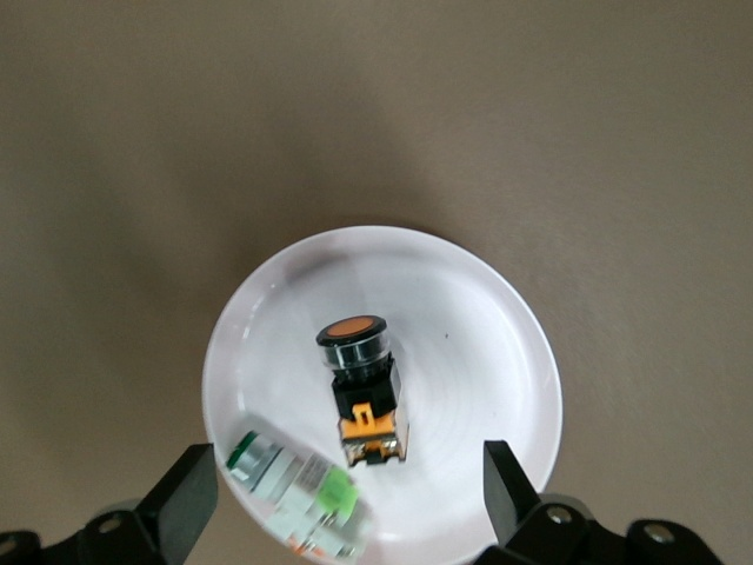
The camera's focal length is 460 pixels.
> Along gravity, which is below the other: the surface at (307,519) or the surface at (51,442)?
the surface at (51,442)
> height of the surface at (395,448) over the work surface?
about 33mm
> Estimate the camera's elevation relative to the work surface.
about 239mm
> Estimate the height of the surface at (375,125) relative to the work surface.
about 0mm
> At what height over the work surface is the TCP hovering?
about 85mm
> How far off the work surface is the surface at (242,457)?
about 27mm
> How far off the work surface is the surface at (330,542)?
about 35mm
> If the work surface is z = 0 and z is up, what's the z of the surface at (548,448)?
about 15mm
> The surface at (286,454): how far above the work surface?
about 17mm
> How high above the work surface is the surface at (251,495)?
about 24mm
